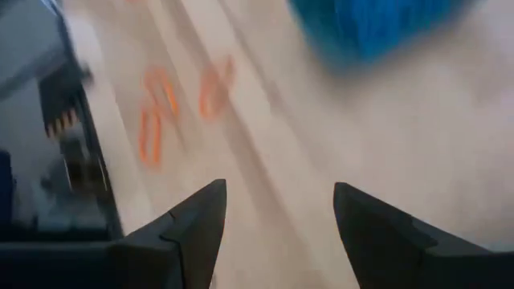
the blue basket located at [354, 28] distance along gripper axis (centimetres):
16
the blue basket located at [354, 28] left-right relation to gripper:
right
